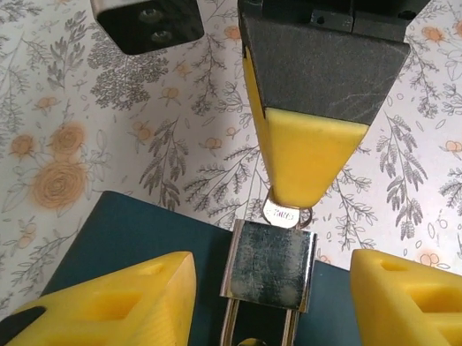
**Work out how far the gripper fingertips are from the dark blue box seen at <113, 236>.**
3.0 in away.

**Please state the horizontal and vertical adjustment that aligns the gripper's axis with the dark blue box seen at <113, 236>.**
It's 2.5 in to the left and 0.9 in down.

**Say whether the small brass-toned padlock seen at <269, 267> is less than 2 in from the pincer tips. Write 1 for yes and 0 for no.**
1

